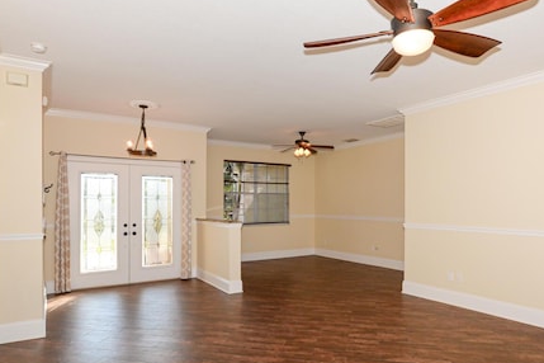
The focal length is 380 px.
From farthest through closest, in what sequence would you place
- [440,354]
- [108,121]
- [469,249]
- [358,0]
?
[108,121], [469,249], [440,354], [358,0]

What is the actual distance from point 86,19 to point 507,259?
503 centimetres

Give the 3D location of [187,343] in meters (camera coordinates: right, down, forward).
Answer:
(-0.84, 1.62, 3.70)

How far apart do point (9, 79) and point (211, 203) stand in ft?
16.7

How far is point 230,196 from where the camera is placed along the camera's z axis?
9.07 metres

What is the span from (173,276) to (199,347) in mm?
3496

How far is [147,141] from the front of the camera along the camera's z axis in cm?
599

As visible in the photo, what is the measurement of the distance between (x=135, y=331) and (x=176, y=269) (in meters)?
2.88

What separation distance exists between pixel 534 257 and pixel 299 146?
4388 millimetres

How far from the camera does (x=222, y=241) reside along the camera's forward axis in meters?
6.05

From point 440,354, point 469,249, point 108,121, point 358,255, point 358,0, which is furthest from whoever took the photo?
point 358,255

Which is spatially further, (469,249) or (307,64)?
(469,249)

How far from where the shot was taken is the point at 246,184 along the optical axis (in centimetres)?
933

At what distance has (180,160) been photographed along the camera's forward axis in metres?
7.07

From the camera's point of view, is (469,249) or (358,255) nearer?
(469,249)

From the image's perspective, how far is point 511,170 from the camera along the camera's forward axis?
440 centimetres

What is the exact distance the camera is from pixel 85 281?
6204mm

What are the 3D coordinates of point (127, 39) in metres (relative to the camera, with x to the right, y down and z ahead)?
(-1.27, -1.24, 3.51)

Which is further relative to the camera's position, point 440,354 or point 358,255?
point 358,255

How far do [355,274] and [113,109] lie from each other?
5199 mm

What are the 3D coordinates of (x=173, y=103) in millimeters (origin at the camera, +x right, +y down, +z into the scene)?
(-1417, -1113, 5618)

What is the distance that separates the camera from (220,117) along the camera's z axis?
254 inches

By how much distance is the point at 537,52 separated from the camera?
3.56 m
